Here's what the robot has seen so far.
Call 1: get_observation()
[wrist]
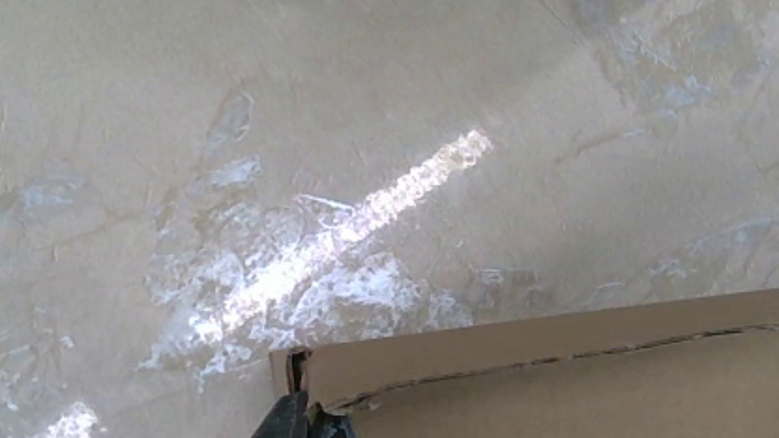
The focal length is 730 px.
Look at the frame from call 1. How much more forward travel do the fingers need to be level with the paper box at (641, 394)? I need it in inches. 0.3
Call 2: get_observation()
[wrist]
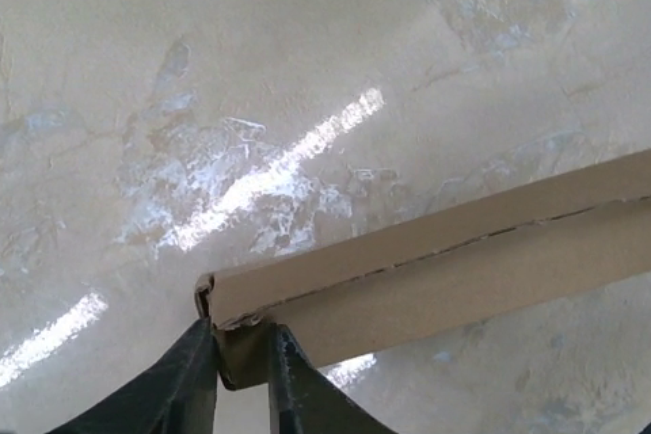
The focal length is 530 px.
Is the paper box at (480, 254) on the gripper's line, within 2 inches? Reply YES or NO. NO
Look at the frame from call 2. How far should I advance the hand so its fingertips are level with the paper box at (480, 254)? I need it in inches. 0.8
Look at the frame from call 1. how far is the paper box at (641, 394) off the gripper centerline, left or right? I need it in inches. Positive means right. 2.8
